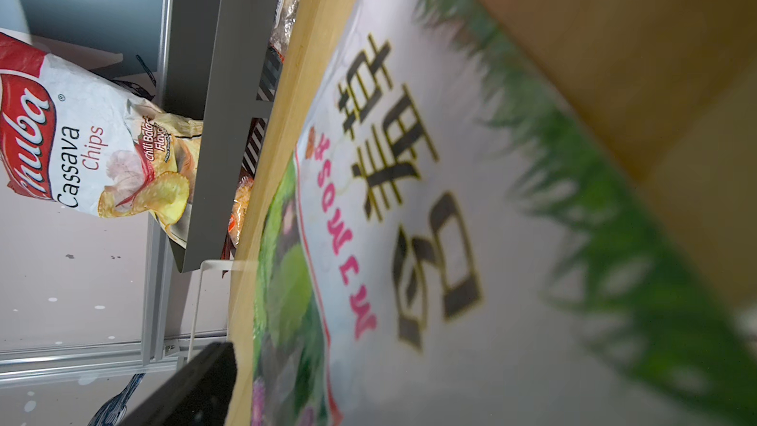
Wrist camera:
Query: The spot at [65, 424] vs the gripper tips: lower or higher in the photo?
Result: Lower
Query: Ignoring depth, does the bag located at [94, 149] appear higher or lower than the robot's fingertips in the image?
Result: Higher
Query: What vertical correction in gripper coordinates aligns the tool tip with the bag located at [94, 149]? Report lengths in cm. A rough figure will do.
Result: 3 cm down
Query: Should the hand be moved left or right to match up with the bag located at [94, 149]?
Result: Left
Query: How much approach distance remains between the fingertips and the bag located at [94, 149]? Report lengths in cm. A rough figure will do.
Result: ~21 cm
